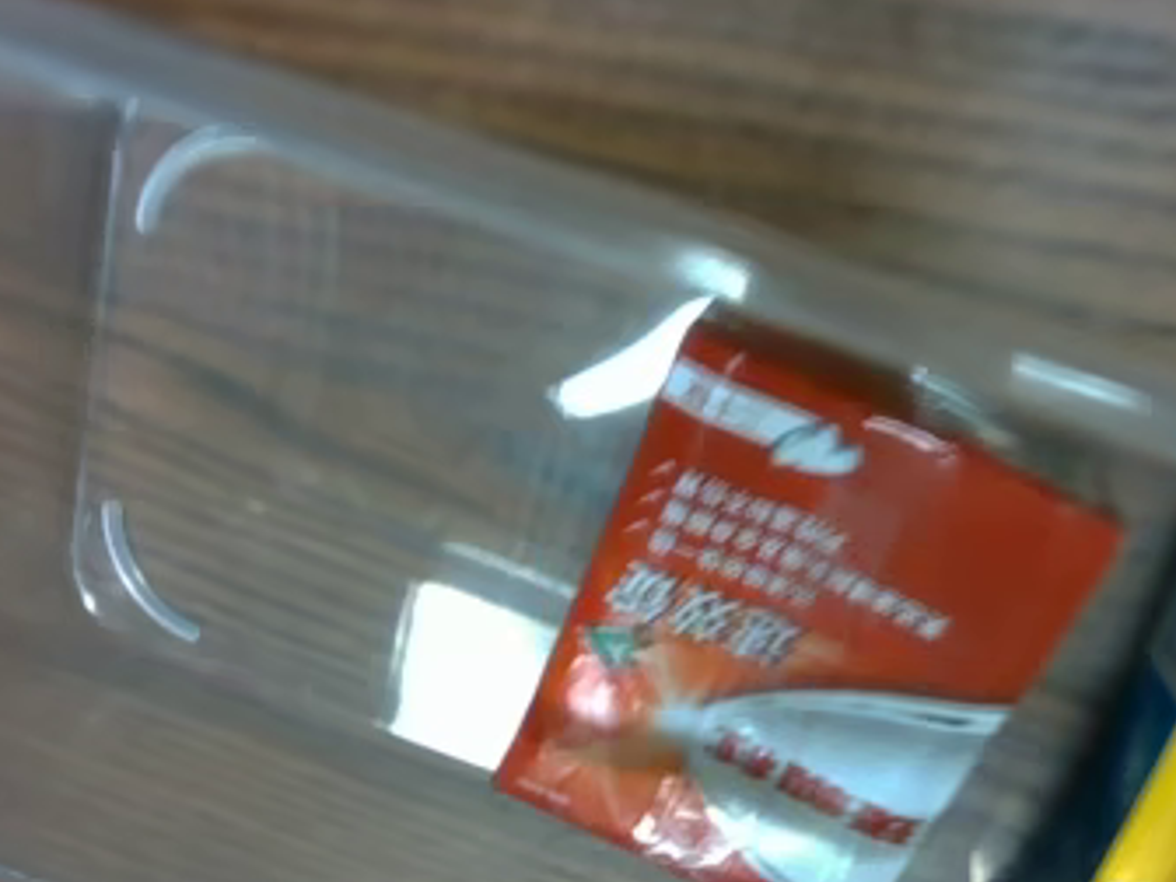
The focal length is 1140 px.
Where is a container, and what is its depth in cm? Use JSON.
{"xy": [99, 488], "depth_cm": 22.7}
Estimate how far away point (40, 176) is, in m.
0.207
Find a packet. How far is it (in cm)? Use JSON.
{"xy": [838, 579], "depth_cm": 17.4}
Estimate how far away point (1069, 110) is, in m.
0.178
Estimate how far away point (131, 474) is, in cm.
22.5
